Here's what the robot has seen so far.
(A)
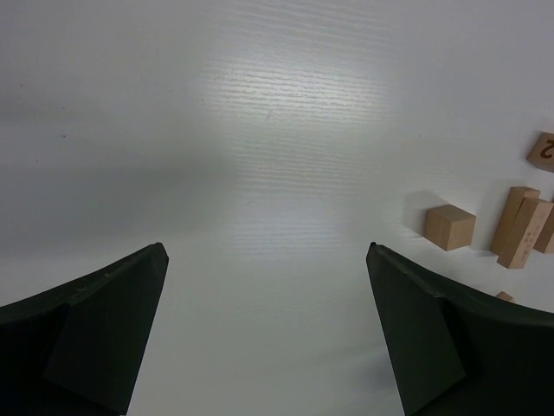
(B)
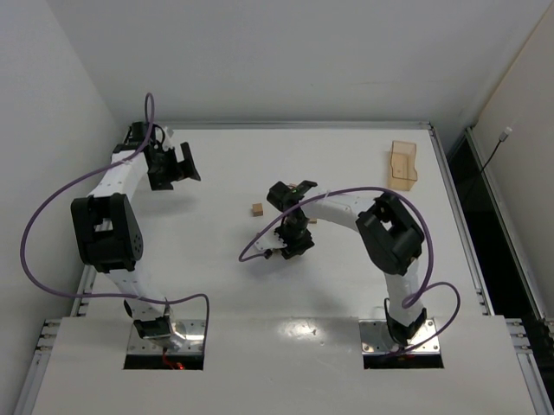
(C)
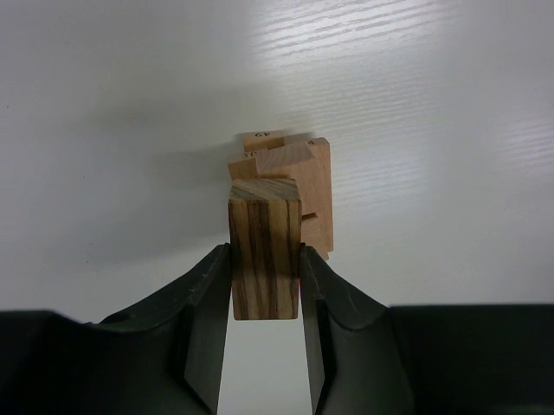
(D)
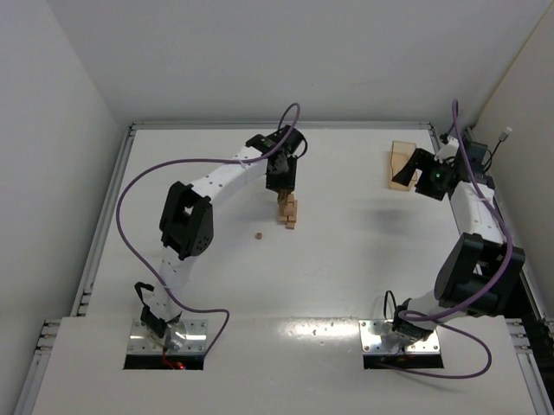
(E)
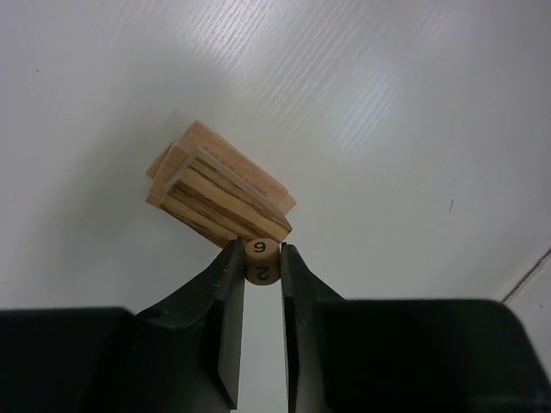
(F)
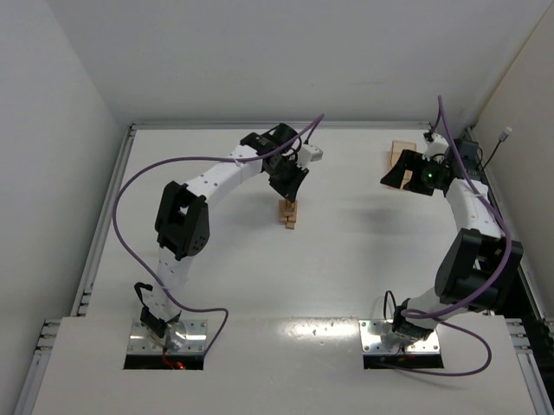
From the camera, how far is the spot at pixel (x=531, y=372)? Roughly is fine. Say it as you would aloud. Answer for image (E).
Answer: Thirty millimetres
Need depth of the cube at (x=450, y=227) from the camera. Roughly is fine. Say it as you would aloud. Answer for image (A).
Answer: Two hundred ninety-five millimetres
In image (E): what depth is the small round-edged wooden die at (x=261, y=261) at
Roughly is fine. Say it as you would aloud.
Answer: One hundred forty millimetres
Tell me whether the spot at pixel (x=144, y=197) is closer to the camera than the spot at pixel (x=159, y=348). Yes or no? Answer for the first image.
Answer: Yes
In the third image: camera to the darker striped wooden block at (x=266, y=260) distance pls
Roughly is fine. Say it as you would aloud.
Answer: One hundred forty-two millimetres
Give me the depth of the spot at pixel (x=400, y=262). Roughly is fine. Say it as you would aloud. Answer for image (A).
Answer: One hundred fourteen millimetres
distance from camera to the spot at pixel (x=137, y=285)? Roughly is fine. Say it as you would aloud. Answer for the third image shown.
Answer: Two hundred fifty-five millimetres
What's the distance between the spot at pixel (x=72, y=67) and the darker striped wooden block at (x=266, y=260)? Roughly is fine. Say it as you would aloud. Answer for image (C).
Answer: One hundred fifty-three millimetres
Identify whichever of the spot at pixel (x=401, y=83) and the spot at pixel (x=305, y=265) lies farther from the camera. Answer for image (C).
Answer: The spot at pixel (x=401, y=83)
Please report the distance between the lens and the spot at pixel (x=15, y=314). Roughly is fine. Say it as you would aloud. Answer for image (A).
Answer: Seventy-two millimetres
